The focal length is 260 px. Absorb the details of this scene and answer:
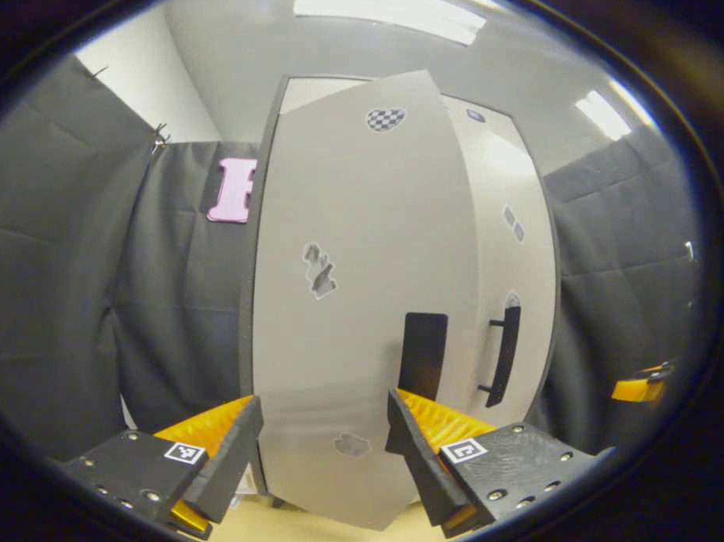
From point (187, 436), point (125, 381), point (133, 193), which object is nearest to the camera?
point (187, 436)

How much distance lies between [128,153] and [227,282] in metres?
0.765

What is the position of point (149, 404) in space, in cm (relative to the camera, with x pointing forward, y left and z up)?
(52.1, 72.0, -55.7)

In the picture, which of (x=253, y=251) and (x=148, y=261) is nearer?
(x=253, y=251)

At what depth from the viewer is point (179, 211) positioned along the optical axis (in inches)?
28.91

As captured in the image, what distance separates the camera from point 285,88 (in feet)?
1.158

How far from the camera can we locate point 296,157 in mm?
308

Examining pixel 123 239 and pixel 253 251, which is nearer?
pixel 253 251

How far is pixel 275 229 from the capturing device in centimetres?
30.6

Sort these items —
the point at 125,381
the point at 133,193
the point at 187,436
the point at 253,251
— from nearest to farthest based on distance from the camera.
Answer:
1. the point at 187,436
2. the point at 253,251
3. the point at 125,381
4. the point at 133,193

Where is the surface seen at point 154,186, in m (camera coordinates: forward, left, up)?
(0.693, 0.811, 0.397)

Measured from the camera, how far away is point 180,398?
1.938 ft

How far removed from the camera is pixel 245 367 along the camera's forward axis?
0.290 metres

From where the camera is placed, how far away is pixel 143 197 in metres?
0.664

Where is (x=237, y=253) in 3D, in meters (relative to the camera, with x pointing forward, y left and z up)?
(0.804, 0.437, 0.072)

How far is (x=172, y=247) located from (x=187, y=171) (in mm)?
386

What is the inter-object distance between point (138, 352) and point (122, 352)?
0.069 meters

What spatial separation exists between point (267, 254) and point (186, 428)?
0.260m

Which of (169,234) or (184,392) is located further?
(169,234)

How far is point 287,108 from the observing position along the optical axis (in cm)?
34.4

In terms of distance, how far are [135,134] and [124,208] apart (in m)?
0.409

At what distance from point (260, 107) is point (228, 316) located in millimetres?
2180

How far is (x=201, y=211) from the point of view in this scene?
775 mm
